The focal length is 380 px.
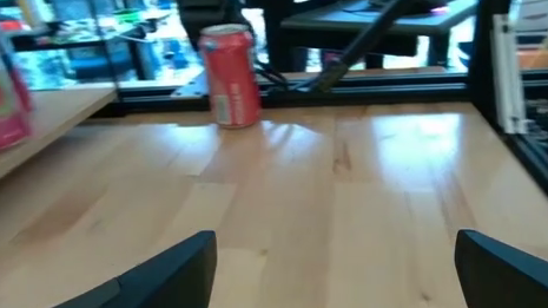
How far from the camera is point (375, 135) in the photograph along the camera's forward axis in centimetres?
46.0

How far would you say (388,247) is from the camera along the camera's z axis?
0.934 feet

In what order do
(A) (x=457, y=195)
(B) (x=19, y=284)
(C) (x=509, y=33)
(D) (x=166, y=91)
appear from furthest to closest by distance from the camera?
(D) (x=166, y=91) → (C) (x=509, y=33) → (A) (x=457, y=195) → (B) (x=19, y=284)

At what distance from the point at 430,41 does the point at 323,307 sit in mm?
652

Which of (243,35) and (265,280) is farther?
(243,35)

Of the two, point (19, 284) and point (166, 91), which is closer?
point (19, 284)

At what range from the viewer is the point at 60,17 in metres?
2.643

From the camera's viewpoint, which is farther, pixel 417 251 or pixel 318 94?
pixel 318 94

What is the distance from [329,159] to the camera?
0.417m

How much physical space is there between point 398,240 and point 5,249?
13.20 inches

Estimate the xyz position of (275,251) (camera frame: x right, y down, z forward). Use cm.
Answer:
(0.1, 7.7, 29.5)

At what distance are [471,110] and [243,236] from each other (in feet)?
1.196

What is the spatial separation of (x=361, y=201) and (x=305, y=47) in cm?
58.5

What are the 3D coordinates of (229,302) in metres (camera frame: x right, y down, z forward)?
(-0.030, 0.101, 0.256)

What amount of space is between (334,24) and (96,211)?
0.601 metres

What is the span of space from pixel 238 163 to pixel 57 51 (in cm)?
274.5

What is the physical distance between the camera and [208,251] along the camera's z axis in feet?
0.318

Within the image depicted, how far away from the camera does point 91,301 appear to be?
0.065 m

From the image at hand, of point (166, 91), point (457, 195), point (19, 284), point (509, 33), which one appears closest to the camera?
point (19, 284)

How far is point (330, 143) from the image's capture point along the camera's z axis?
453mm

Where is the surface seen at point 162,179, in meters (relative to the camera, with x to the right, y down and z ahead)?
(-0.120, 0.028, 0.416)

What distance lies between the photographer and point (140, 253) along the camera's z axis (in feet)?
1.026

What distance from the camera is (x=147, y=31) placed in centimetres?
212.9
